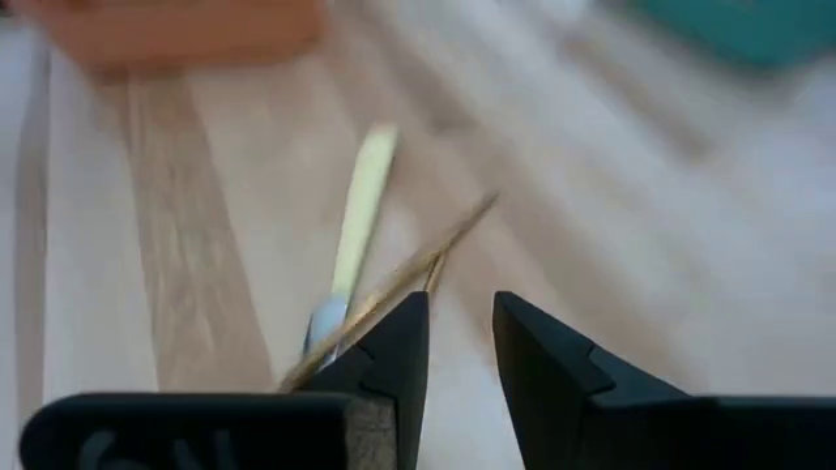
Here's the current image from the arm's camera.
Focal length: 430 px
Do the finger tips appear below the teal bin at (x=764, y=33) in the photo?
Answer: yes
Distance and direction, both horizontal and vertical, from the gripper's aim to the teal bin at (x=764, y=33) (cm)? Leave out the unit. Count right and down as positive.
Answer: (22.2, -8.4)
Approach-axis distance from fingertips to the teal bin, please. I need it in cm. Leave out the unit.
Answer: 22.4
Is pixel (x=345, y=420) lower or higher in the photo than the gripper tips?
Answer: lower
